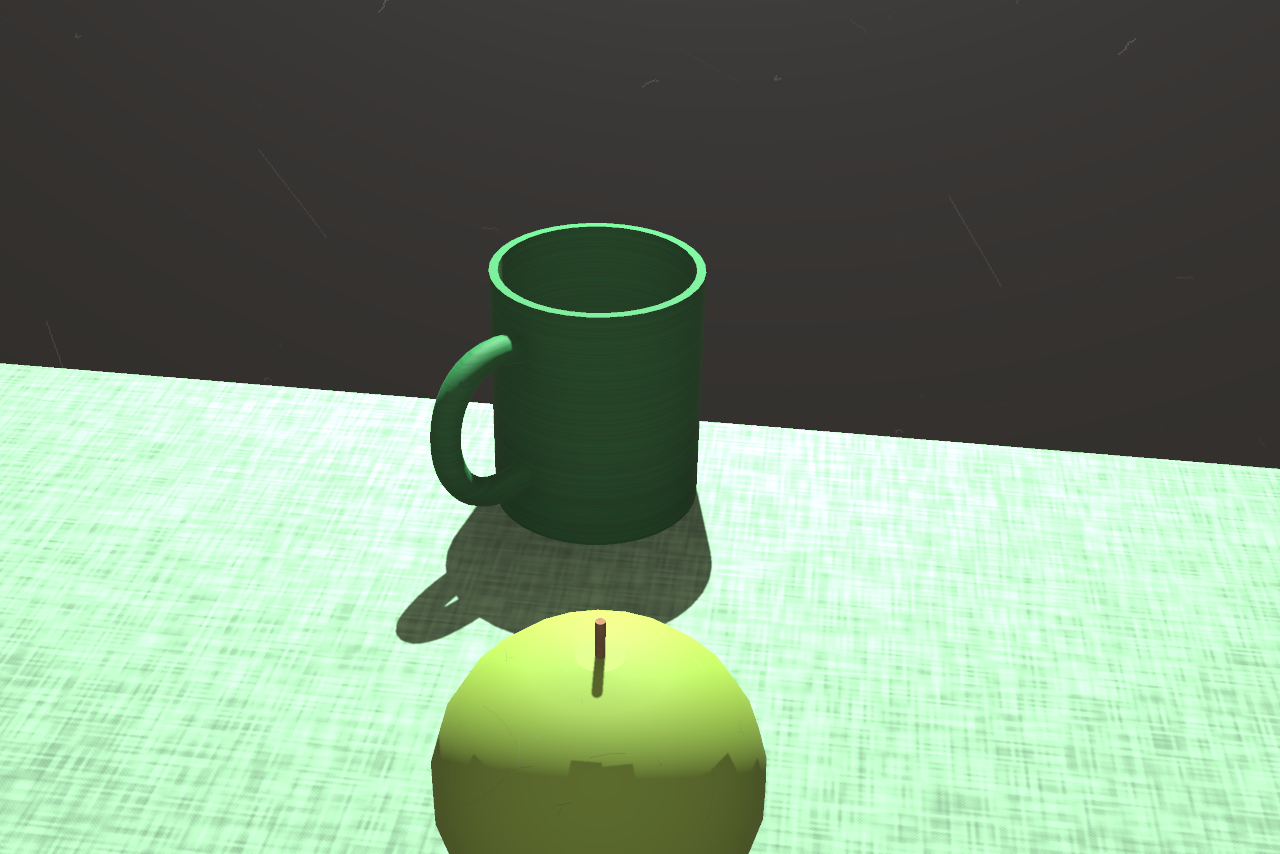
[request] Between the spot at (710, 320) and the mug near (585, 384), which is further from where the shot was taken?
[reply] The spot at (710, 320) is farther.
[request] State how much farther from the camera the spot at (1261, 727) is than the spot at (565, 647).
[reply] The spot at (1261, 727) is farther by 92 millimeters.
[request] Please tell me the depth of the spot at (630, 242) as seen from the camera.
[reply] Its depth is about 550 millimeters.
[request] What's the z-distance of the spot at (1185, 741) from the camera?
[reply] The depth is 457 millimeters.
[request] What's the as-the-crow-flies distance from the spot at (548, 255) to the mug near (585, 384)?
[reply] Around 67 millimeters, point to point.
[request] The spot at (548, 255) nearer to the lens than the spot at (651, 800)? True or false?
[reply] False
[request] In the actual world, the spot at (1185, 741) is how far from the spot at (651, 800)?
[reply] Around 191 millimeters.
